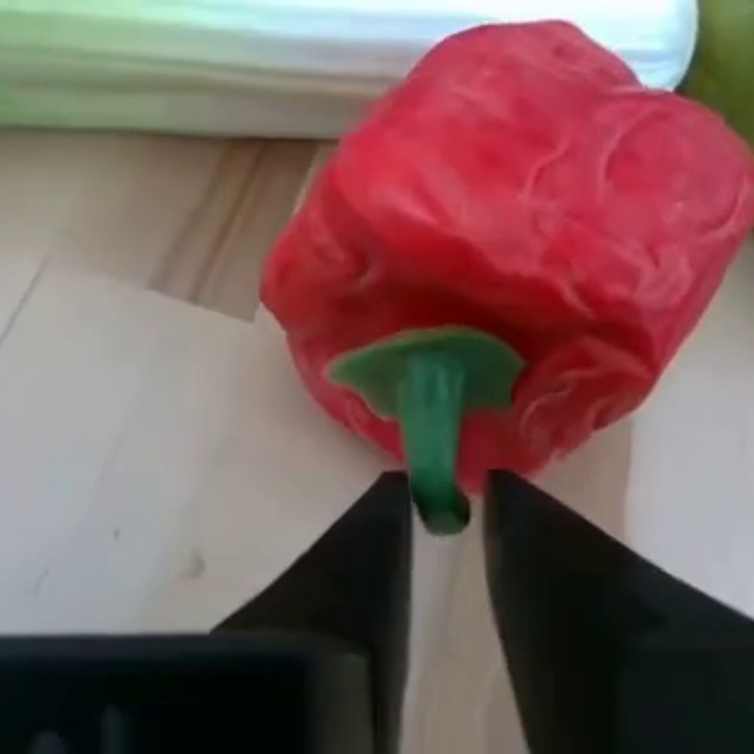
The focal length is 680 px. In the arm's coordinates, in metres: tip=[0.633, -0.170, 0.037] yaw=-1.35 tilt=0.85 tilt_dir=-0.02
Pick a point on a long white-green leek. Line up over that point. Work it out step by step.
Long white-green leek: pixel (189, 65)
Going straight down, the gripper lands at: (446, 501)
Error right in the image: about -0.051 m
Error up in the image: about 0.083 m
Image right, in the arm's axes = (cos(yaw), sin(yaw)) = (cos(-1.35), sin(-1.35)) = (0.219, -0.976)
Image up, in the arm's axes = (-sin(yaw), cos(yaw)) = (0.976, 0.219)
Move = error right * image right + error up * image up = -0.051 * (0.219, -0.976) + 0.083 * (0.976, 0.219) = (0.070, 0.068) m
Target = tip + move = (0.633, -0.170) + (0.070, 0.068) = (0.703, -0.102) m
Length of the move = sqrt(0.070^2 + 0.068^2) = 0.098 m
Lined up to begin with (within 0.02 m)? 0.098 >= 0.02, so no
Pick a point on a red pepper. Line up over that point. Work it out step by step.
Red pepper: pixel (518, 229)
Going straight down, the gripper lands at: (446, 501)
Error right in the image: about -0.002 m
Error up in the image: about 0.025 m
Image right, in the arm's axes = (cos(yaw), sin(yaw)) = (cos(-1.35), sin(-1.35)) = (0.219, -0.976)
Image up, in the arm's axes = (-sin(yaw), cos(yaw)) = (0.976, 0.219)
Move = error right * image right + error up * image up = -0.002 * (0.219, -0.976) + 0.025 * (0.976, 0.219) = (0.024, 0.007) m
Target = tip + move = (0.633, -0.170) + (0.024, 0.007) = (0.657, -0.163) m
Length of the move = sqrt(0.024^2 + 0.007^2) = 0.025 m
Lined up to begin with (within 0.02 m)? 0.025 >= 0.02, so no
